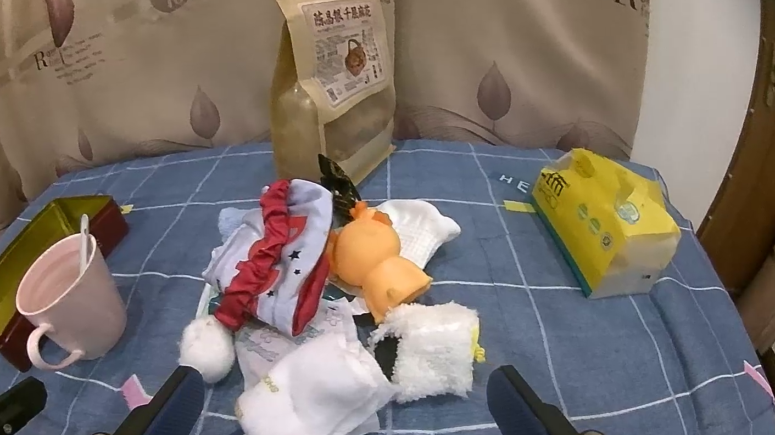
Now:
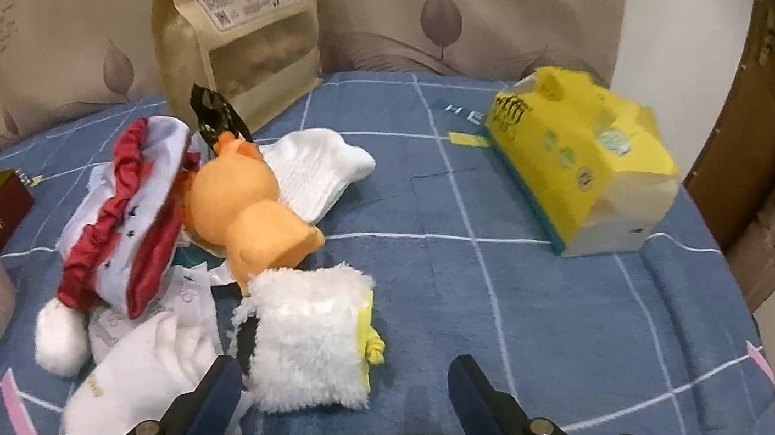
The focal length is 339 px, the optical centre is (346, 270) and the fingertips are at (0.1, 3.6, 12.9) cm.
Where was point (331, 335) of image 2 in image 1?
[458, 344]
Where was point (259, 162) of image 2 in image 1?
[389, 227]
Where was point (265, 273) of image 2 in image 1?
[402, 306]
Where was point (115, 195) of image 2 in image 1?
[263, 238]
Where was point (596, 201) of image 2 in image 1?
[613, 257]
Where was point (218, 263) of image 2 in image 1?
[350, 298]
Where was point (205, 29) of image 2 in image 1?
[323, 105]
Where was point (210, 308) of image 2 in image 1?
[352, 330]
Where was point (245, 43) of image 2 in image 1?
[347, 116]
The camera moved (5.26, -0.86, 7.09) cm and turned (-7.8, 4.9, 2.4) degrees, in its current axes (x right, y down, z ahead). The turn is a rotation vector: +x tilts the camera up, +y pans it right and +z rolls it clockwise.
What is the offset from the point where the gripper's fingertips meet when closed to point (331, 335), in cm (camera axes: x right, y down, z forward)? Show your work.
Same point in image 1: (458, 344)
Lens distortion: too large to triangulate
Estimated depth: about 11.7 cm
Right of the camera = (x - centre x) * depth / focal length = (331 - 346) * 11.7 / 339 = -0.5 cm
Down from the camera = (y - centre y) * depth / focal length = (335 - 270) * 11.7 / 339 = 2.2 cm
Offset = (right, down, depth) - fingertips = (-0.5, 2.2, 11.7) - (0.1, 3.6, 12.9) = (-0.6, -1.4, -1.2) cm
If I closed now, would that point be between the fingertips? maybe
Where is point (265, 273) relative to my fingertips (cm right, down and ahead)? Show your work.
Same point in image 1: (402, 306)
Lens distortion: small
With the camera's turn undone = (402, 306) rotated by (7.8, -4.9, -2.4) degrees = (373, 258)
Parallax in x = 373 - 265 = 108 px
Pixels from centre = 373 - 346 = 27 px
Depth = (focal length * move right - pixels from centre * move ahead) / parallax = (339 * 5.26 - 27 * 7.09) / 108 = (1783.14 - 191.43) / 108 = 1591.71 / 108 = 14.7 cm
Right of the camera = (x - centre x) * depth / focal length = (265 - 346) * 14.7 / 339 = -3.5 cm
Down from the camera = (y - centre y) * depth / focal length = (273 - 270) * 14.7 / 339 = 0.1 cm
Offset = (right, down, depth) - fingertips = (-3.5, 0.1, 14.7) - (0.1, 3.6, 12.9) = (-3.6, -3.5, 1.8) cm
If I closed now, would that point be between the fingertips? no
